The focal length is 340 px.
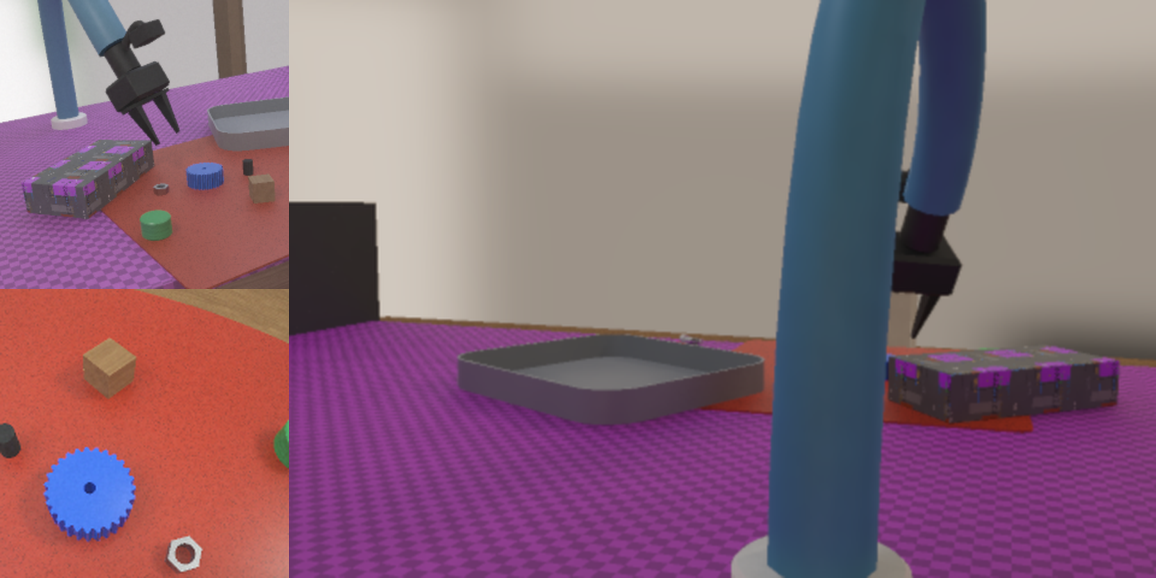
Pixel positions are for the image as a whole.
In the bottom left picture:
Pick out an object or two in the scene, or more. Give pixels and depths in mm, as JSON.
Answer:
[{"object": "nut", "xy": [192, 555], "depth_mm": 197}, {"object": "block", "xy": [109, 367], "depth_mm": 232}, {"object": "cap", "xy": [7, 440], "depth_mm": 200}, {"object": "gear", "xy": [83, 505], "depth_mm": 184}]

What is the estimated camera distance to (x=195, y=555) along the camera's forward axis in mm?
191

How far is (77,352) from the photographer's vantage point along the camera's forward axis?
10.74 inches

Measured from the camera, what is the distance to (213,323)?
1.030 feet

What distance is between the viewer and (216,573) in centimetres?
19.7

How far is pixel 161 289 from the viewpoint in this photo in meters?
1.45

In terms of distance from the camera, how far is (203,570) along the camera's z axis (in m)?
0.20
